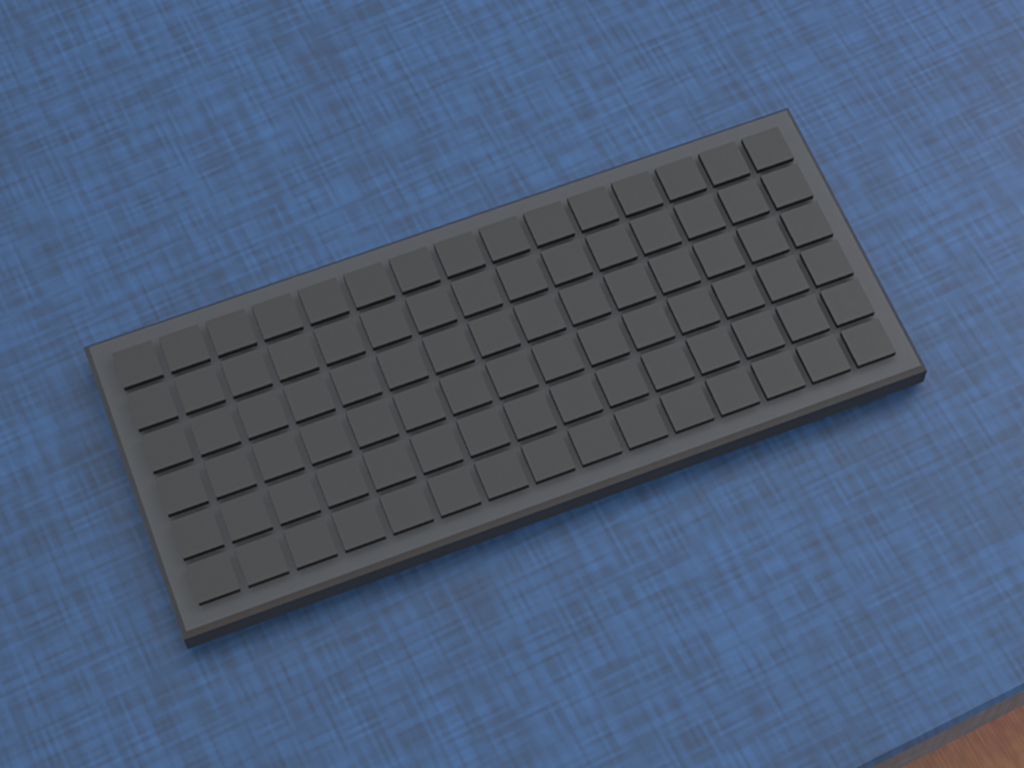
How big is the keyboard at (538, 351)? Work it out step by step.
True size ≈ 30.0 cm
Opposite edges: (135, 498), (855, 236)
Size in pixels = √((855 − 135)² + (498 − 236)²) = 766 px
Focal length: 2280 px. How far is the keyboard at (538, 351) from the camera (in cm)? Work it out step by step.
Depth = focal length × true size ÷ size in pixels = 2280 × 30.0 ÷ 766 = 89.3 cm
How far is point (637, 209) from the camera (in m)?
0.908
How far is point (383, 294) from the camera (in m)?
0.892
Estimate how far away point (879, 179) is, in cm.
93.3
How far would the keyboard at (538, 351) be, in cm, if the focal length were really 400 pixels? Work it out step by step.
Depth = focal length × true size ÷ size in pixels = 400 × 30.0 ÷ 766 = 15.7 cm
